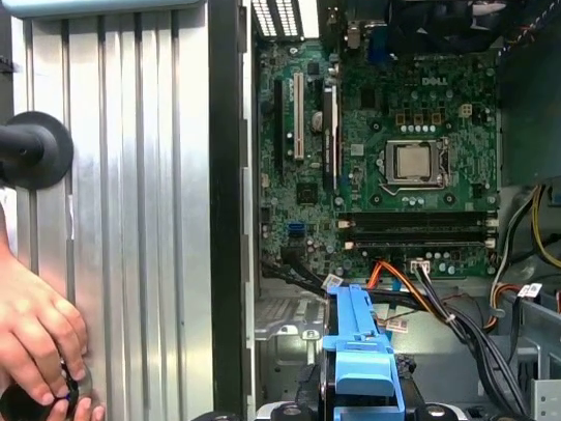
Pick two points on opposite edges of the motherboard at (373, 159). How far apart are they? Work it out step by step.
Real span ≈ 24.5 cm
Opposite edges: (260, 159), (498, 159)
Span in the image = 498 − 260 = 238 px
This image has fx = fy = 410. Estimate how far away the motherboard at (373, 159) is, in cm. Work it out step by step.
Distance = focal length × real span ÷ span in the image = 410 × 24.5 ÷ 238 = 42.2 cm
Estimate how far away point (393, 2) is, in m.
0.300
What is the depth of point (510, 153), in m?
0.409
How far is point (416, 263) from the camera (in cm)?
40.1
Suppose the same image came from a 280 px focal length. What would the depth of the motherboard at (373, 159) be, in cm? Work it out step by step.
Distance = focal length × real span ÷ span in the image = 280 × 24.5 ÷ 238 = 28.8 cm
